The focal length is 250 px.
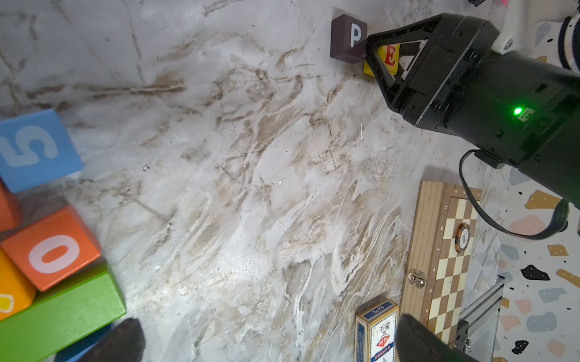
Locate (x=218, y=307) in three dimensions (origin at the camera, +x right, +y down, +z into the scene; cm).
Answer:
(-5.6, 9.2, 19.2)

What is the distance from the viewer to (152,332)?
0.16 meters

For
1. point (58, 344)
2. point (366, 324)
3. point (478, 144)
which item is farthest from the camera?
point (366, 324)

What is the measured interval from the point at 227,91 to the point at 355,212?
177 millimetres

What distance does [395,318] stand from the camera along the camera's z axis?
32.1 centimetres

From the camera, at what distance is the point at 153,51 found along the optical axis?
0.15 metres

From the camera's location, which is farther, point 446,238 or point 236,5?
point 446,238

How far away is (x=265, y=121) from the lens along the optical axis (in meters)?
0.20

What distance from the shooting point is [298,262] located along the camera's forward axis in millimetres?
238

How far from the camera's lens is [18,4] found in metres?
0.11

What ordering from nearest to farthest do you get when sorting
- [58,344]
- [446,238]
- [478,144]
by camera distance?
[58,344]
[478,144]
[446,238]

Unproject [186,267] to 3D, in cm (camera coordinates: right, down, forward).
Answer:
(-7.4, 5.8, 17.3)

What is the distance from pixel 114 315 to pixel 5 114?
0.11 meters

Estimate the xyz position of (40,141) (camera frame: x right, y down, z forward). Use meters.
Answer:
(-0.117, -0.018, 0.110)

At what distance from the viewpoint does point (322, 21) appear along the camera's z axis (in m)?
0.22

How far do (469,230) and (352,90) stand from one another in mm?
277

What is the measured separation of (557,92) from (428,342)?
0.16 meters

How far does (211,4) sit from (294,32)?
69 mm

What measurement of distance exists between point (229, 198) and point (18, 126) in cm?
11.9

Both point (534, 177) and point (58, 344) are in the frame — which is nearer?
point (58, 344)

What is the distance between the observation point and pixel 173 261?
16.7 centimetres

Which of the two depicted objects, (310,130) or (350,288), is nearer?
(310,130)

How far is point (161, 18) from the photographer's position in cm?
14.9
